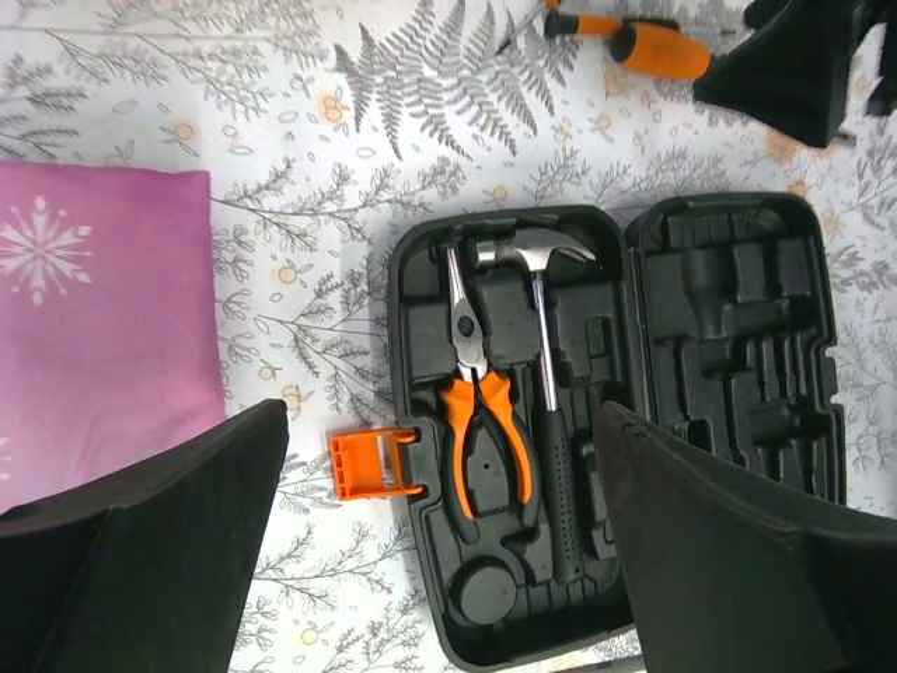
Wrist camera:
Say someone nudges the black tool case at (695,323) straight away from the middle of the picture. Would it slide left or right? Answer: Right
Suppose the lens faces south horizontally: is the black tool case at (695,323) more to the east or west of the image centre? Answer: West
